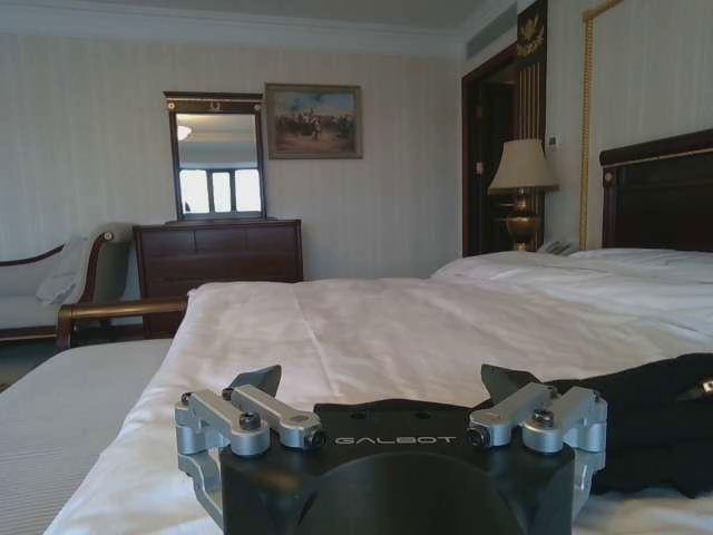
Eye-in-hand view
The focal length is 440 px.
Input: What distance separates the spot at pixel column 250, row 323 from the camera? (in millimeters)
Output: 1084
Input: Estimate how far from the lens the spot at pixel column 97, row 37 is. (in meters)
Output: 3.236
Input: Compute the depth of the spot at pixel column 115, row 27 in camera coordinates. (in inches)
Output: 128.0
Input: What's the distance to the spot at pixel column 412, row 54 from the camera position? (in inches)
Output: 151.8
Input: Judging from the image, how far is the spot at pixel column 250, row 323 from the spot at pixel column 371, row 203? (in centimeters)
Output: 294.3
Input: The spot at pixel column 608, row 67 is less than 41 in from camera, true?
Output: no
